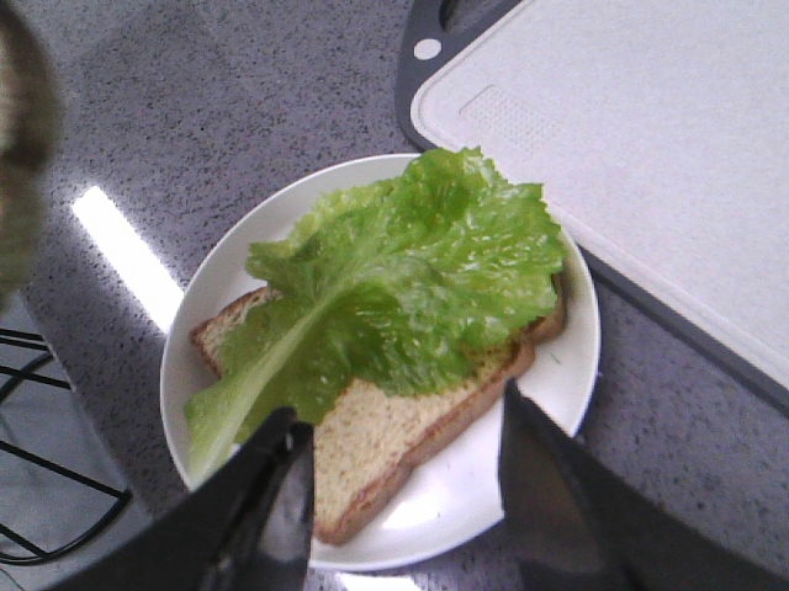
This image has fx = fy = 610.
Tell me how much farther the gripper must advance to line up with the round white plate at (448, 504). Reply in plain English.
About 8.2 cm along the axis.
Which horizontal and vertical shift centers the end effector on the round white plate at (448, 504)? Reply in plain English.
1.7 cm right and 8.3 cm down should do it.
